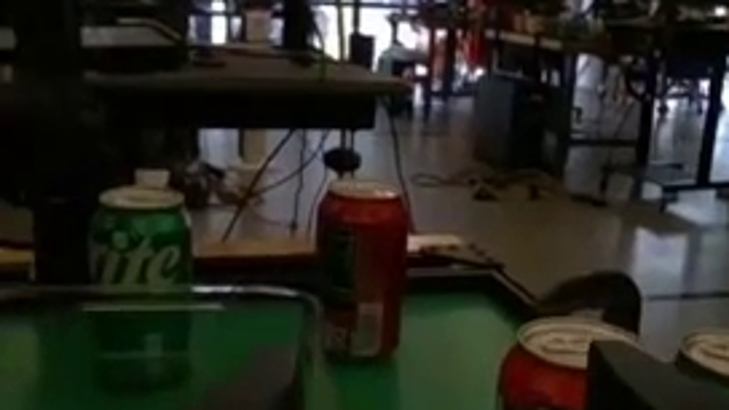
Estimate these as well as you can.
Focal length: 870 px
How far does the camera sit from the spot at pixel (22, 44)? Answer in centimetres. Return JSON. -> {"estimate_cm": 62.1}
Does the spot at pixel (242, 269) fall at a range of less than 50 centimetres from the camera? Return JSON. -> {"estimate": false}
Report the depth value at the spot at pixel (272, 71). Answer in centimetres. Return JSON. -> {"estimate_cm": 119.1}
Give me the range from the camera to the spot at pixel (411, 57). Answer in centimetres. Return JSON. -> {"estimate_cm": 529.7}
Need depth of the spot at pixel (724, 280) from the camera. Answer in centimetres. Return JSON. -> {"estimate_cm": 343.3}
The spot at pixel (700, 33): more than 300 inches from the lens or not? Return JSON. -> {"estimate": false}
